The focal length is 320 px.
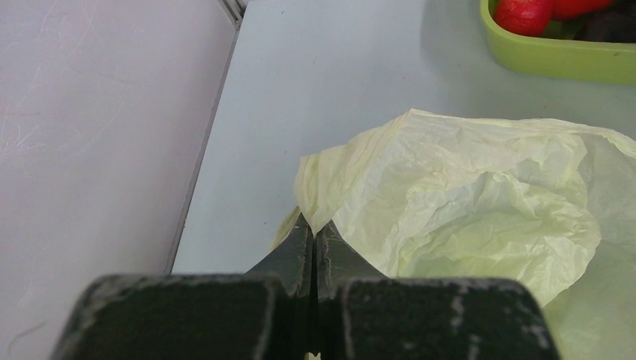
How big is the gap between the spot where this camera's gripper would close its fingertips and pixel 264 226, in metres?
0.30

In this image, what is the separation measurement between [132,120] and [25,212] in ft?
0.56

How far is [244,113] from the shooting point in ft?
1.73

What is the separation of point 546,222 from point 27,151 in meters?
0.51

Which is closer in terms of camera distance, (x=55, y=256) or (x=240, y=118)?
(x=55, y=256)

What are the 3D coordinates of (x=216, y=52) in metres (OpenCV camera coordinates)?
(-0.200, -0.246, 0.618)

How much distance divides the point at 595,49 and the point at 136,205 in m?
0.58

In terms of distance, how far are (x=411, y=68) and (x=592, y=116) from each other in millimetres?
224

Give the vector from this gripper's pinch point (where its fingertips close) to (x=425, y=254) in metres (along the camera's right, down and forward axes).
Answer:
(0.099, 0.050, 0.149)

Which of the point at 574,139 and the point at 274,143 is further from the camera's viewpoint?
the point at 274,143

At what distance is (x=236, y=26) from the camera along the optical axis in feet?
2.18

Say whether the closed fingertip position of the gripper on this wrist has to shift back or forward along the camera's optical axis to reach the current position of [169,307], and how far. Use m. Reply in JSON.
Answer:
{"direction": "back", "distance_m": 0.117}

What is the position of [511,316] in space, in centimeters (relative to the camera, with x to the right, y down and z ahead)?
(1.9, 1.4, 3.2)

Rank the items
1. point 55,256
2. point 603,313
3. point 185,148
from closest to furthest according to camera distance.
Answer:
point 603,313 < point 55,256 < point 185,148

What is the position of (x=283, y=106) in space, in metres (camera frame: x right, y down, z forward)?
(-0.057, -0.115, 0.506)

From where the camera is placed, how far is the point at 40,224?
35.0 cm

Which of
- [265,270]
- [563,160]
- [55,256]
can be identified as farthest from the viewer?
[55,256]

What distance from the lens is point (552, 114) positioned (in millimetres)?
381

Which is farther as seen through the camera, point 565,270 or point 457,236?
point 457,236

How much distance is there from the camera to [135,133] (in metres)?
0.46

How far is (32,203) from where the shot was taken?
0.34 meters

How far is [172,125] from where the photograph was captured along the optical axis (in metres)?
0.52

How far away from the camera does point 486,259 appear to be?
0.869 ft

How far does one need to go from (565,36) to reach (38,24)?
2.020 ft

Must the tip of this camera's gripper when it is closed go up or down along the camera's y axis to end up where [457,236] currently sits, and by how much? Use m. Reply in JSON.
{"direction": "down", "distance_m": 0.031}

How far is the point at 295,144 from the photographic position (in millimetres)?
474

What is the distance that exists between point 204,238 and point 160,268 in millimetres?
110
